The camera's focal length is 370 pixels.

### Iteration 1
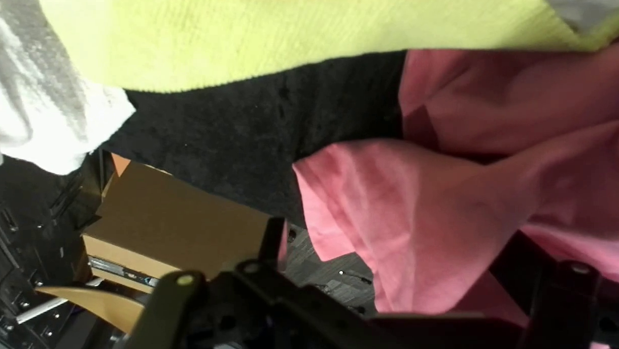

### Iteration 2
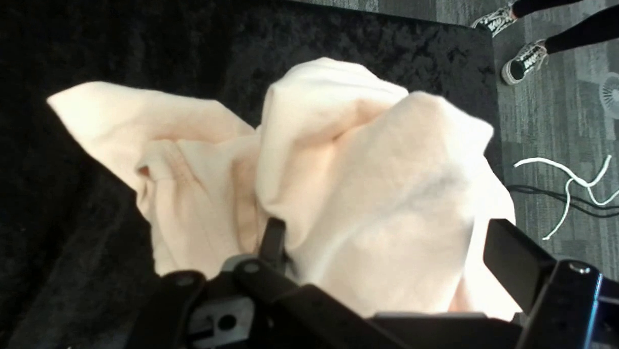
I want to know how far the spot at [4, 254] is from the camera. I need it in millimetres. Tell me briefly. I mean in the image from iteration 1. About 1235mm from the camera.
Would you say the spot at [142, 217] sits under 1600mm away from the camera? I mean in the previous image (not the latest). yes
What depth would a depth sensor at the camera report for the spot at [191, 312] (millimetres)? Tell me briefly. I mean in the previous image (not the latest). Maybe 96mm.
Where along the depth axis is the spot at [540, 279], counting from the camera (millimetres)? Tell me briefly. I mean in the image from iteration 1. Close to 122mm.
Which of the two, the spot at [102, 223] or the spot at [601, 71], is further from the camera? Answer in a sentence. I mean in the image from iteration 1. The spot at [102, 223] is the more distant one.
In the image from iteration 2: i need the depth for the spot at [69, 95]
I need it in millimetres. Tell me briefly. Roughly 170mm from the viewpoint.
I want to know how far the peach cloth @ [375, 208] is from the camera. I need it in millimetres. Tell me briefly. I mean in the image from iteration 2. 144mm, roughly.
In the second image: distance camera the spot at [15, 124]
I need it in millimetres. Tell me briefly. 178mm from the camera.
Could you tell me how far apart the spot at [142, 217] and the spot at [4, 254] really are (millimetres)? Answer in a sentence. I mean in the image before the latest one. I get 925mm.
